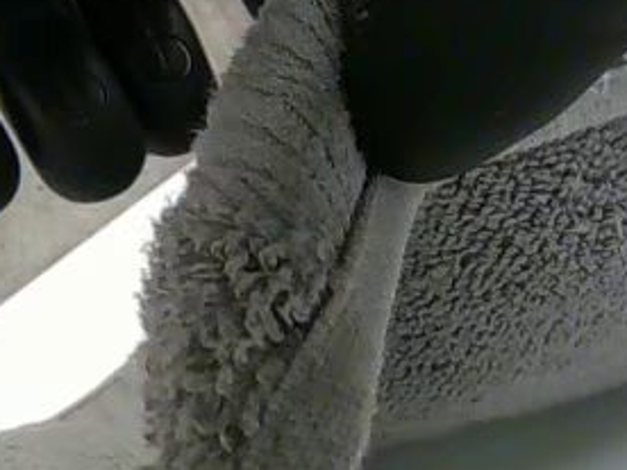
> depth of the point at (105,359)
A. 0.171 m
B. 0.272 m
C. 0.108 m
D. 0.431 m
D
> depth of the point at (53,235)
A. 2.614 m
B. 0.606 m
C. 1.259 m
B
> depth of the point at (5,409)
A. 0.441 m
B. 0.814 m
A
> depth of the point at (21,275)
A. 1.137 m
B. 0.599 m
B
